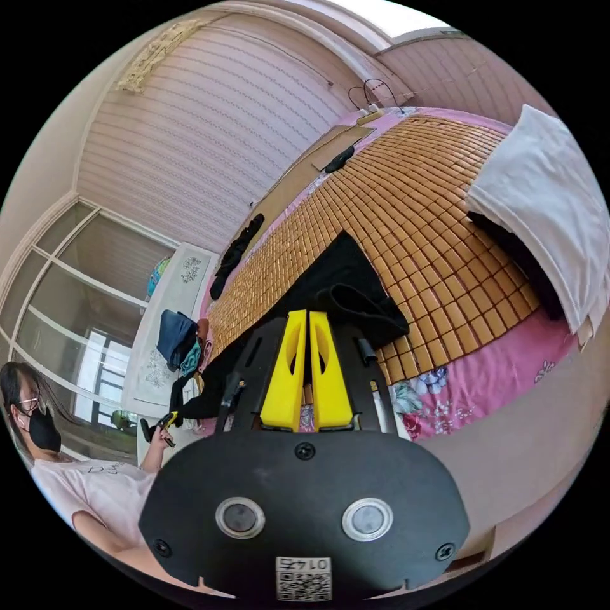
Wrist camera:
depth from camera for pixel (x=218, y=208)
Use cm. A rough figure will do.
161 cm
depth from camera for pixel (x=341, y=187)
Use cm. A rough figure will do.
56 cm
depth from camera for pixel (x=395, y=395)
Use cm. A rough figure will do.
24 cm
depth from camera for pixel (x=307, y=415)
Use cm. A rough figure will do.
34 cm
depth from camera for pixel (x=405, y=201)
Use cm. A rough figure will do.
34 cm
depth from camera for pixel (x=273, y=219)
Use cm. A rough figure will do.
100 cm
